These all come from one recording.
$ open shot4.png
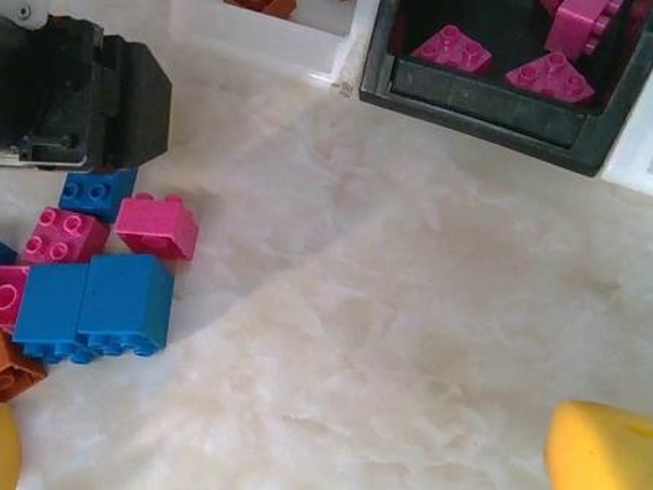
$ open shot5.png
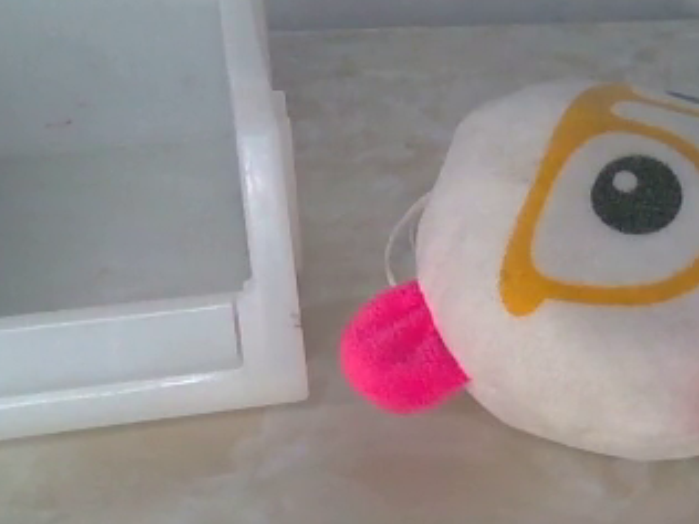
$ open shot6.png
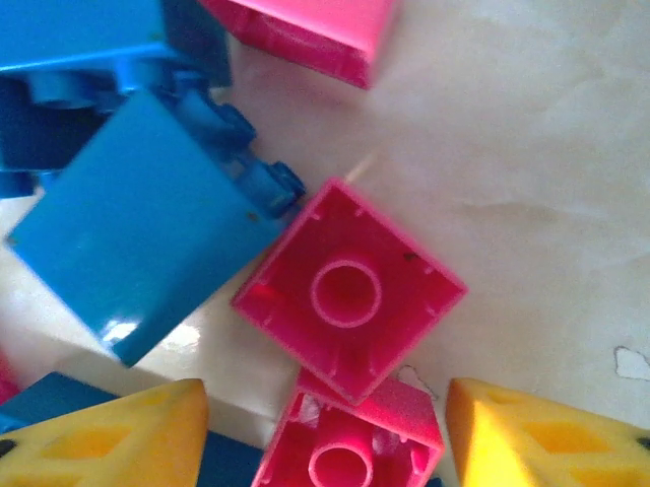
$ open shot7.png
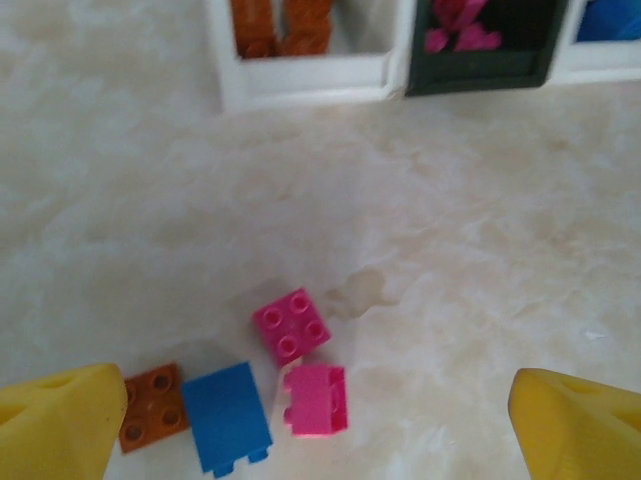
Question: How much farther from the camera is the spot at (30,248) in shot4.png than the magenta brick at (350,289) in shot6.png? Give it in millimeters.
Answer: 204

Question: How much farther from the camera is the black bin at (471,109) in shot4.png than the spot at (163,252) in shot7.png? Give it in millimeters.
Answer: 56

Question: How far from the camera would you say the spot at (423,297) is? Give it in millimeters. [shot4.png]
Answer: 283

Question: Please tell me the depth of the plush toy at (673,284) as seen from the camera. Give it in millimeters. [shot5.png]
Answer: 182

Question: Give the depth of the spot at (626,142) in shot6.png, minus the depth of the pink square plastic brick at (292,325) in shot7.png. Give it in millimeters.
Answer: -120

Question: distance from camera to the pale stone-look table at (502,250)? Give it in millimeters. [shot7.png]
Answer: 270

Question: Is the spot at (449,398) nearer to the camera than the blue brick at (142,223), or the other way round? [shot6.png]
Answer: blue brick at (142,223)

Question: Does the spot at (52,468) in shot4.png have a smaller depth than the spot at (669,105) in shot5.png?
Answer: no

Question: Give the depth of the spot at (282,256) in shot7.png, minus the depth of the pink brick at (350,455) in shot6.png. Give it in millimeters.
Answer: 150

